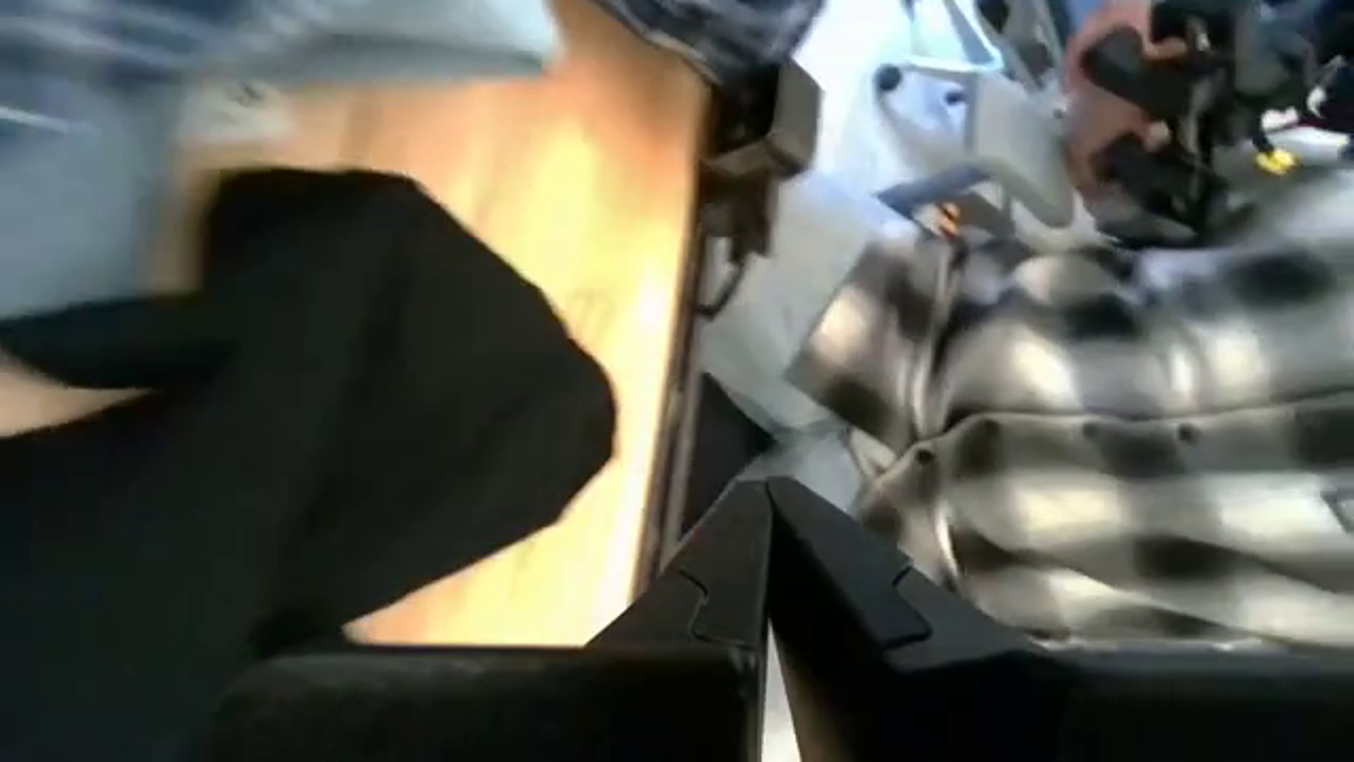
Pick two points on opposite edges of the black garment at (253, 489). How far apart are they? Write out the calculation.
Physical size: about 11.1 cm
Edge pixels: (136, 301), (339, 626)
Size in the image = sqrt((339 - 136)^2 + (626 - 301)^2) = 383 px
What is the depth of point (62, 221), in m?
0.179
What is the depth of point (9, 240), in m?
0.171
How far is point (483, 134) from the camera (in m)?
0.270
